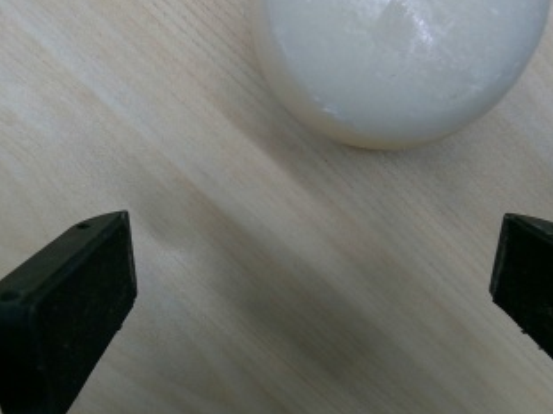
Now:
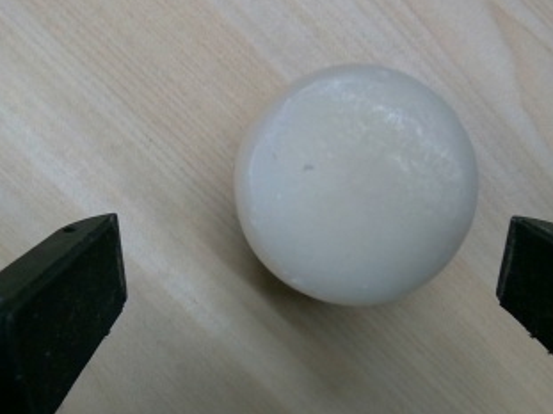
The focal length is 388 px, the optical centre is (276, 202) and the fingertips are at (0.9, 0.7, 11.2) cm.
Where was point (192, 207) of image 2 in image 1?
[199, 63]
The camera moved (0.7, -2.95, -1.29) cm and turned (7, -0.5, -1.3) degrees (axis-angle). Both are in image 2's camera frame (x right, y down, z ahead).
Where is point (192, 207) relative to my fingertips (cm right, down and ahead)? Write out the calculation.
Same point in image 1: (199, 63)
Lens distortion: small
Without the rotation = (199, 63) rotated by (-7, 0.5, 1.3) degrees = (208, 113)
Parallax in y = 113 - 207 = -94 px
Pixels from centre = 113 - 202 = -89 px
Depth = (focal length × move down - pixels from centre × move ahead) / parallax = (388 × (-2.95) - (-89) × (-1.29)) / (-94) = (-1144.6 - 114.81) / (-94) = -1259.41 / (-94) = 13.4 cm
Right of the camera = (x - centre x) × depth / focal length = (192 - 276) × 13.4 / 388 = -2.9 cm
Down from the camera = (y - centre y) × depth / focal length = (207 - 202) × 13.4 / 388 = 0.2 cm
From the fingertips = (right, down, depth) - fingertips = (-2.9, 0.2, 13.4) - (0.9, 0.7, 11.2) = (-3.8, -0.5, 2.2) cm
If I closed now, would that point be between the fingertips? no
